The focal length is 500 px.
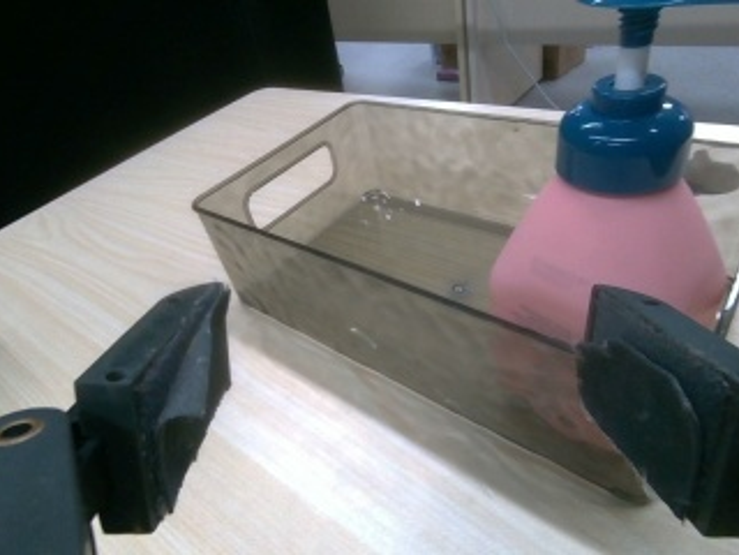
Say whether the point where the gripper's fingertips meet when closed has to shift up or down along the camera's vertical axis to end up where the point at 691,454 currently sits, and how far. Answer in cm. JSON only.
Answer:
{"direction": "down", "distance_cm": 1.8}

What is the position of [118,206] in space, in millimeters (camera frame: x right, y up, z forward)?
(-246, 69, 485)

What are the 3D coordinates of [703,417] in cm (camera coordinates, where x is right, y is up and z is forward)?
(4.6, -1.9, 7.0)

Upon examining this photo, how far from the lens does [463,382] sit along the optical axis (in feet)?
0.71

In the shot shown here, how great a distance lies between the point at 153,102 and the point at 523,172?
3.224ft

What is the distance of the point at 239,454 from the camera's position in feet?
0.80

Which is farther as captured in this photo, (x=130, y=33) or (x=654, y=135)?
(x=130, y=33)

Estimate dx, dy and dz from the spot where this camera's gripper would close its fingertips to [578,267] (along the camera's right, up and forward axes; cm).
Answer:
(6.1, 1.0, 5.1)

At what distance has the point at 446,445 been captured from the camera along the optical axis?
229mm

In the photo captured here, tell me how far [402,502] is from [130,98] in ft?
3.48

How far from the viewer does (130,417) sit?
6.4 cm

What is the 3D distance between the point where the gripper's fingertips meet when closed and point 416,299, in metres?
0.09

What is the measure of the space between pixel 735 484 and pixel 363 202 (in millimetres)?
349

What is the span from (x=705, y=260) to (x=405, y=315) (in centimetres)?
10.7

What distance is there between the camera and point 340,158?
373mm

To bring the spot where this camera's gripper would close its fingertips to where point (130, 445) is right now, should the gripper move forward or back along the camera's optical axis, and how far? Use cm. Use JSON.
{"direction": "back", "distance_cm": 4.7}

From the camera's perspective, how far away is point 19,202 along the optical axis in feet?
2.94

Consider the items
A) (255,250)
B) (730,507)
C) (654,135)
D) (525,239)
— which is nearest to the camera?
(730,507)

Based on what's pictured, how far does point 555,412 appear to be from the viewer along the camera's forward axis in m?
0.19

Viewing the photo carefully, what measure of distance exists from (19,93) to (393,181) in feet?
2.68

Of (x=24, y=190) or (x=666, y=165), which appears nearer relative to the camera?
(x=666, y=165)

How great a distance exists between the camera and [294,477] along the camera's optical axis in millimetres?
230

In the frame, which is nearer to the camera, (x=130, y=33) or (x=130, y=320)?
(x=130, y=320)

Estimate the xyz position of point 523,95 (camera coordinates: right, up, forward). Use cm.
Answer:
(56.9, 67.2, 187.0)

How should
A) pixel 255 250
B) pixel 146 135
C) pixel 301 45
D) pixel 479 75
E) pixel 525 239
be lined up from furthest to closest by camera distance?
pixel 479 75 → pixel 301 45 → pixel 146 135 → pixel 255 250 → pixel 525 239

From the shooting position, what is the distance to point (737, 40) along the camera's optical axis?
4.122 ft

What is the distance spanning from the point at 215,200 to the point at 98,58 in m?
0.86
